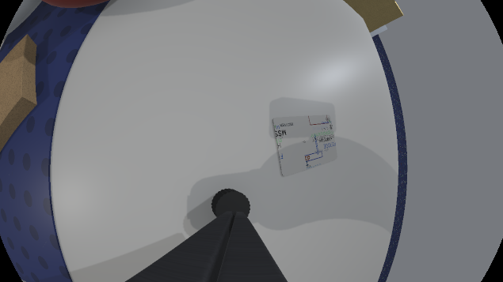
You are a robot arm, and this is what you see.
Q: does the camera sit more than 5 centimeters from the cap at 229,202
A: yes
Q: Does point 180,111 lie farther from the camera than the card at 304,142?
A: no
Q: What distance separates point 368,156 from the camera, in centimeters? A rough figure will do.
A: about 23 centimeters
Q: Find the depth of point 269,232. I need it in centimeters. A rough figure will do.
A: about 14 centimeters
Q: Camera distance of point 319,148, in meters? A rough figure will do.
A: about 0.17 meters
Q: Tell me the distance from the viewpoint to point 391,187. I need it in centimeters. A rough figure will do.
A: about 28 centimeters
